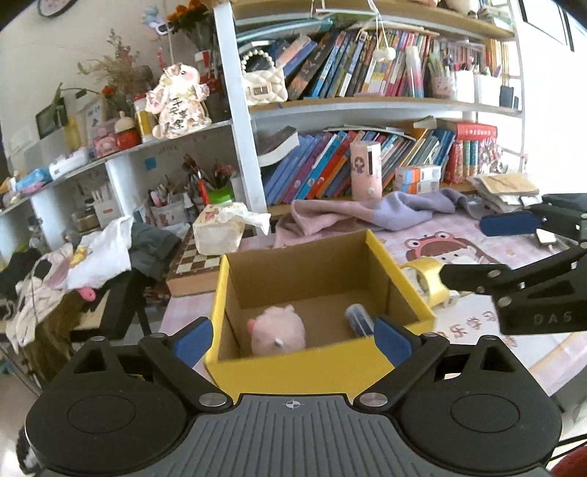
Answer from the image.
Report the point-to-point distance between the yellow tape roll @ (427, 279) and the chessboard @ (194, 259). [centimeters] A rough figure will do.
45 cm.
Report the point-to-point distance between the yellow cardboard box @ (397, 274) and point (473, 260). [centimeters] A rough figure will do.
31 cm.
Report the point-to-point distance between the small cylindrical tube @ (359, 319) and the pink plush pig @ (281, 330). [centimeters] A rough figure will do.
13 cm.
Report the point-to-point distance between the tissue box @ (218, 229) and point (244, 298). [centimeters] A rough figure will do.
15 cm.
